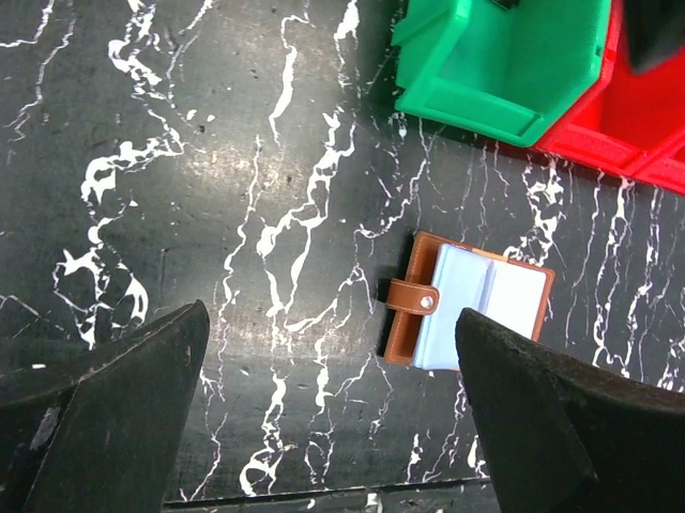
Estimate the camera's range to the spot at (298, 332). Report lengths in cm.
=> 29.9 cm.
Report the point-to-point distance between the spot at (298, 332) and the spot at (599, 29). Report lengths in cm.
=> 28.6 cm.
farther from camera: the spot at (485, 487) or the spot at (201, 321)?
=> The spot at (485, 487).
